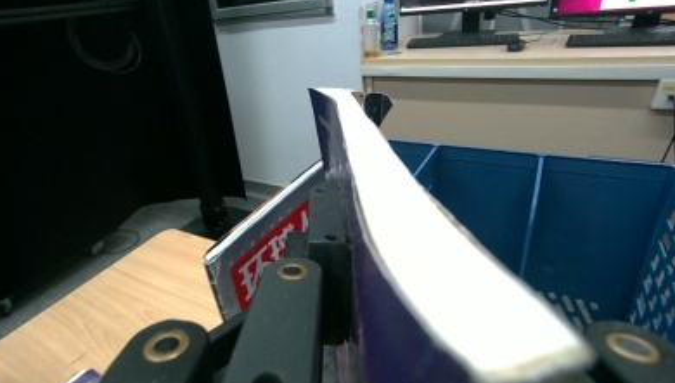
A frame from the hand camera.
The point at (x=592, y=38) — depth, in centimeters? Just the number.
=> 132.0
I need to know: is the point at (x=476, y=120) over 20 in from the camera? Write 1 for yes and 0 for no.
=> 1
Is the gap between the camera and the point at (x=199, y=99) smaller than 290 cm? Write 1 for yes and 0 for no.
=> 1
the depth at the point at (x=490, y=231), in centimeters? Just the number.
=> 34.9
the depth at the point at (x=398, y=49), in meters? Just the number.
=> 1.570
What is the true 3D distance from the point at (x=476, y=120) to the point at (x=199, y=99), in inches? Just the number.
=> 45.0
